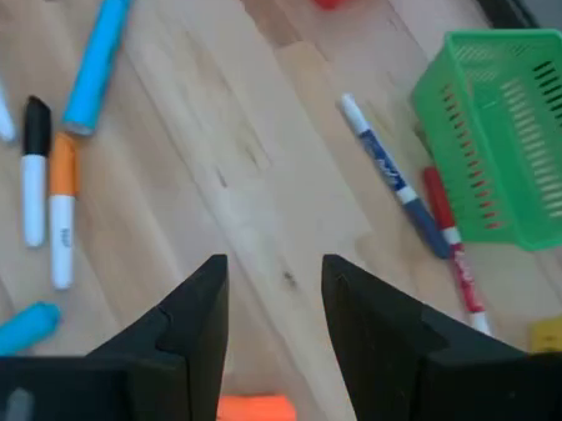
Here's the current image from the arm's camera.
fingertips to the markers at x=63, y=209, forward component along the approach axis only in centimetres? 11.1 centimeters
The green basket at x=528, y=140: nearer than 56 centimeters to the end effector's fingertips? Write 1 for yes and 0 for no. 1
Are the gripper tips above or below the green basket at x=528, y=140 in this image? below
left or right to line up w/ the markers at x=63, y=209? left
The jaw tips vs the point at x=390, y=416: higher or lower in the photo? higher
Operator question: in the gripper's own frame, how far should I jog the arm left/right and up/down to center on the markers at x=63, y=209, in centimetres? left by 10.6 centimeters, then down by 2.8 centimeters
